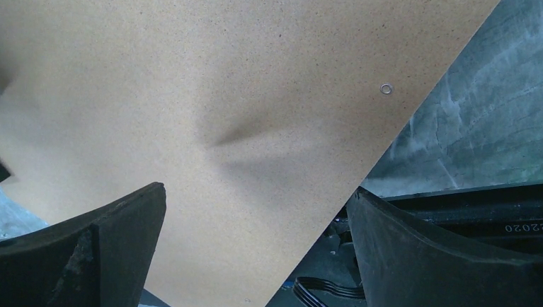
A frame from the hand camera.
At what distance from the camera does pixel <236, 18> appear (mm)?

126 millimeters

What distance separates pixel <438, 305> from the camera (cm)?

6.9 centimeters

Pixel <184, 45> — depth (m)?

0.143 meters

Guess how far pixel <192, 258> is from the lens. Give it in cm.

25.2 centimeters

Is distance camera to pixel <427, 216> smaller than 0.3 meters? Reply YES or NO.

YES

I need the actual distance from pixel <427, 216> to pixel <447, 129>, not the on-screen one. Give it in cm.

5.1 centimeters

